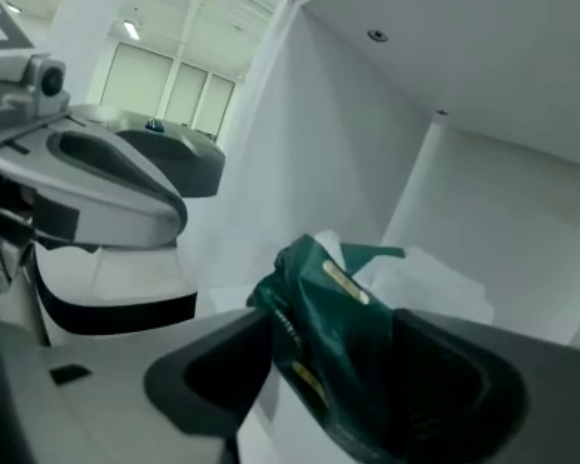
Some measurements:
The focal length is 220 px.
does the point at column 439, row 203 exceed 0.16 metres in distance from the camera
(yes/no)
yes
Is the point at column 249, row 267 more in the foreground than the point at column 221, row 11? (yes/no)
yes
From this vantage point, how far off is the point at column 358, row 154 in metres? No need to be exact.
The depth of the point at column 358, row 154 is 0.20 metres.
Of the two, the point at column 491, row 272 and the point at column 433, row 202, which one is farther back?
Checking the point at column 491, row 272 against the point at column 433, row 202, the farther from the camera turns out to be the point at column 433, row 202.
At what distance from the camera does the point at column 165, row 229 appear in metres? No need to be exact.
Looking through the camera, the point at column 165, row 229 is about 0.12 metres away.
what's the real distance the point at column 433, row 202 to the point at column 221, row 11
[metres] No need to be exact.
Straight-line distance, the point at column 433, row 202 to the point at column 221, row 11: 3.74 metres.
